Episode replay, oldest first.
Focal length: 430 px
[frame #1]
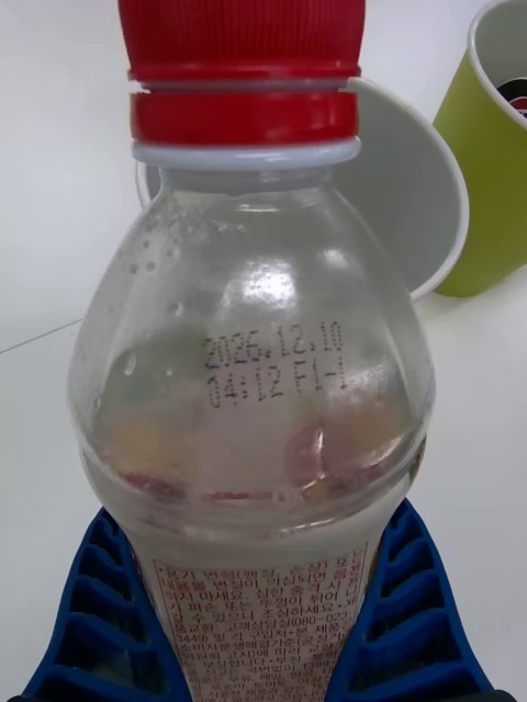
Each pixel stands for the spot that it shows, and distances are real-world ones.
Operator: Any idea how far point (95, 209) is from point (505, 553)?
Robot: 56.2 centimetres
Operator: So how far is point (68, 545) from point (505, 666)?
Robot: 39.4 centimetres
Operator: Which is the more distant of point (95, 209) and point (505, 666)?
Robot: point (95, 209)
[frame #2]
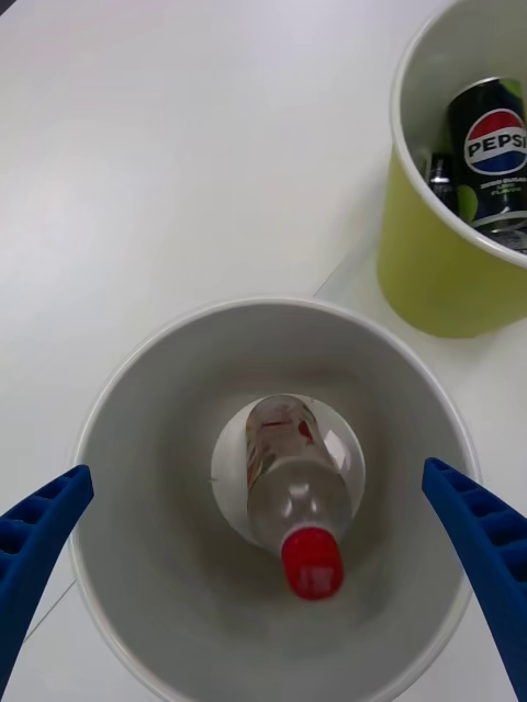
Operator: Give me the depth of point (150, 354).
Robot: 24.4 centimetres
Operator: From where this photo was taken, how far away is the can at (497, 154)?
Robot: 31.1 centimetres
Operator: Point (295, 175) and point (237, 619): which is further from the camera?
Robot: point (295, 175)
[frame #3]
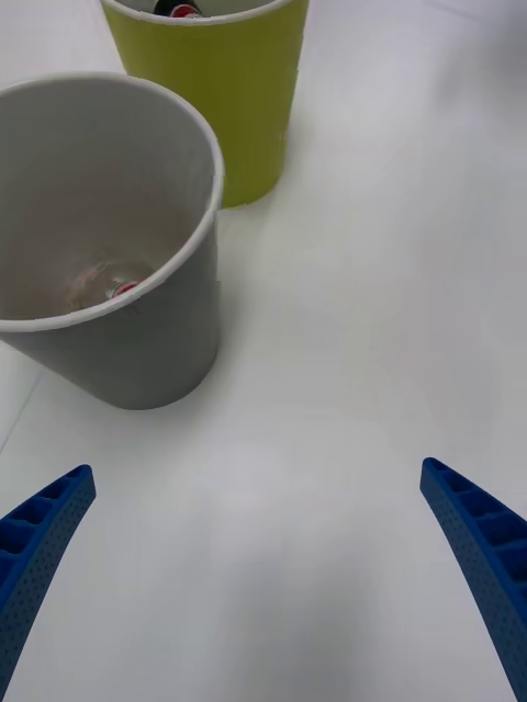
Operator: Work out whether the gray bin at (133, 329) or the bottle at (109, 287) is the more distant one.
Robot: the bottle
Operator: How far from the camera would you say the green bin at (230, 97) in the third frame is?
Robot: 39.5 centimetres
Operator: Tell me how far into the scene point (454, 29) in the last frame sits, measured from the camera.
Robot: 67.6 centimetres
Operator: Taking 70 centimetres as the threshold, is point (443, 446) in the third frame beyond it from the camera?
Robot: no
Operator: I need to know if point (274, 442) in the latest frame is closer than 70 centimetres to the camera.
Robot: yes
